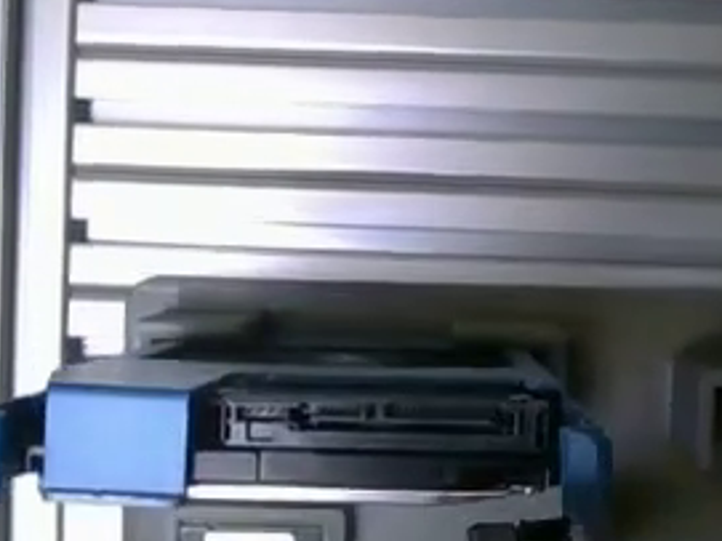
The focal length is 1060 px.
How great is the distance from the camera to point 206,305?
356mm

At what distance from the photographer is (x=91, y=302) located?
361 mm

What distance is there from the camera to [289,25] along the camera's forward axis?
35.2 centimetres

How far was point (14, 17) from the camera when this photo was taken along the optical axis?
0.36 m

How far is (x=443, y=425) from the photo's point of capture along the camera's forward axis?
0.662ft

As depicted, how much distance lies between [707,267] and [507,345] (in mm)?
70

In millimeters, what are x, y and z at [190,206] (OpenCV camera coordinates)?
(-56, -21, 356)

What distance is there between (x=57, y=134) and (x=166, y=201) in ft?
0.14

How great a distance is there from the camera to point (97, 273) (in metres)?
0.36

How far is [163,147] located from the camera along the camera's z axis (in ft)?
1.17

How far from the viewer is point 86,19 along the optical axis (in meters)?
0.36

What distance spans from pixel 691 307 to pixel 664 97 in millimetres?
69

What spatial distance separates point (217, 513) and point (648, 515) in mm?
138

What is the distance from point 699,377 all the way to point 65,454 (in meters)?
0.19

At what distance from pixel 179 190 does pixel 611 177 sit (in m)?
0.14

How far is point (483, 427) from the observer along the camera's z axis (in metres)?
0.20

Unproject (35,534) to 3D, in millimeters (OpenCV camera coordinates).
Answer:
(-109, 89, 364)

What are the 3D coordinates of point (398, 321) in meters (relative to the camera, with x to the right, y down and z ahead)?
(0.013, 0.016, 0.346)
